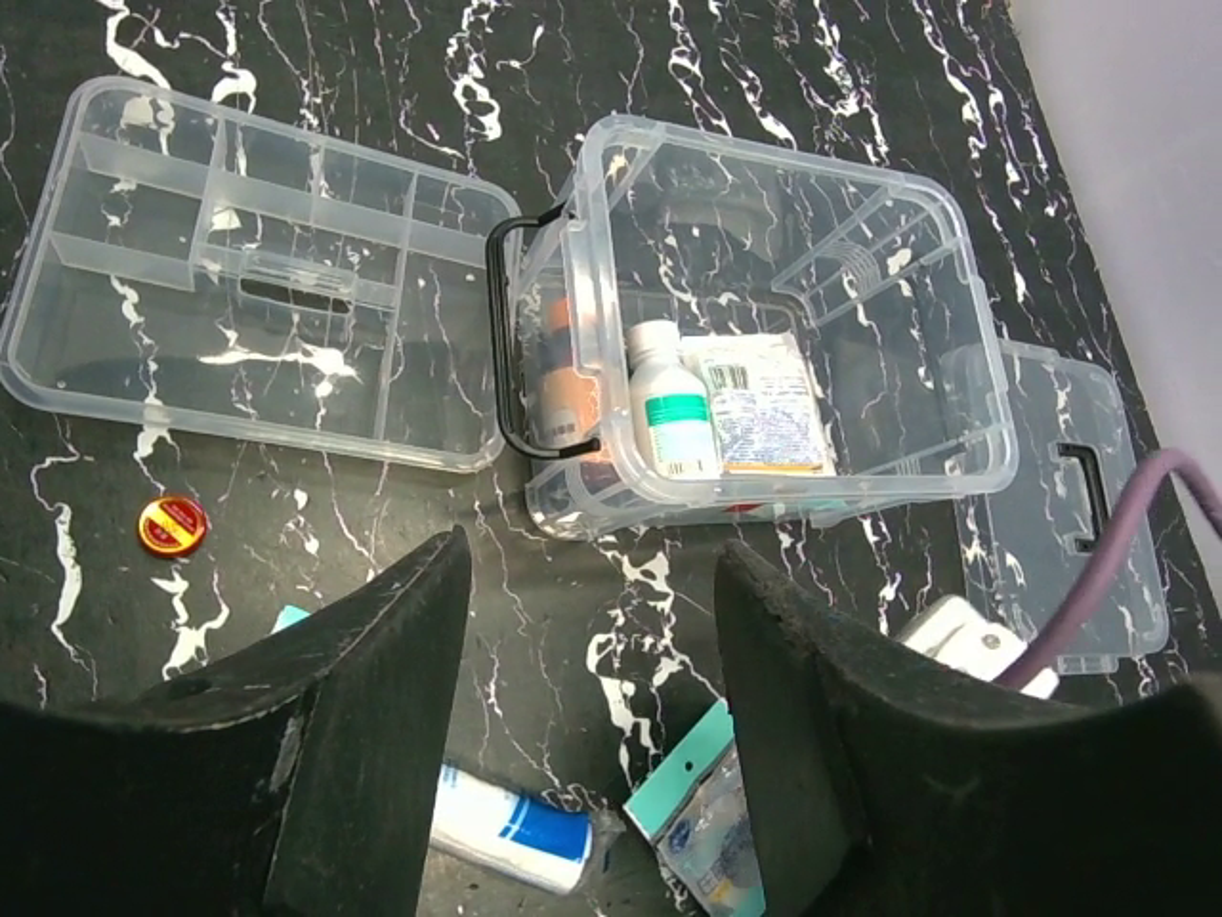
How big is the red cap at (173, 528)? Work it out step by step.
Physical span ≈ 2.6 cm
Edges: (173, 495), (173, 558)
Span in the image = 558 - 495 = 63 px
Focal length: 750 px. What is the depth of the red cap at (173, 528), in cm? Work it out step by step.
Distance from the camera = focal length · physical span / span in the image = 750 · 2.6 / 63 = 31.0 cm
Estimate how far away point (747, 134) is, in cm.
51.2
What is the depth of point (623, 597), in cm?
39.1
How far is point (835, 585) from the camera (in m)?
0.446
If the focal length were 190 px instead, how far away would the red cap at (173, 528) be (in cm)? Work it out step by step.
Distance from the camera = focal length · physical span / span in the image = 190 · 2.6 / 63 = 7.8 cm
